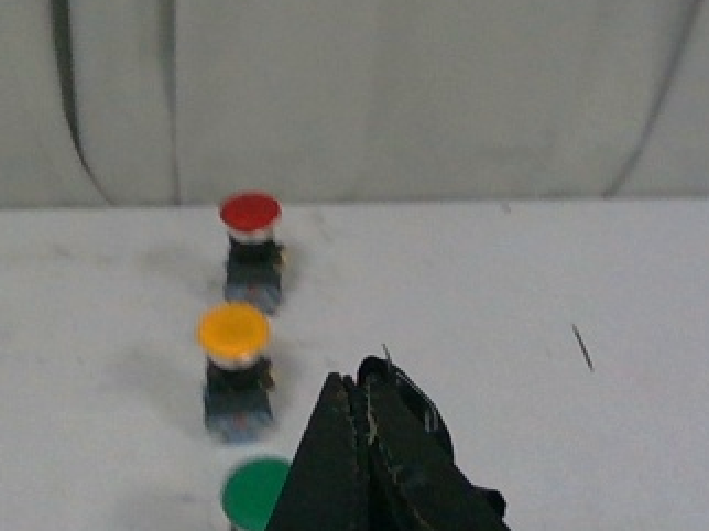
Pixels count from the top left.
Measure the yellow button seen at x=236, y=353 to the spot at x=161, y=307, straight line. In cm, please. 15.4 centimetres
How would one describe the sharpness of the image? Somewhat blurry and grainy
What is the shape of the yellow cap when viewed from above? Round, like a disc
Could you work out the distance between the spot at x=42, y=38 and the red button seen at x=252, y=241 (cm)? 19.3 centimetres
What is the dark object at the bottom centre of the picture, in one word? Gripper
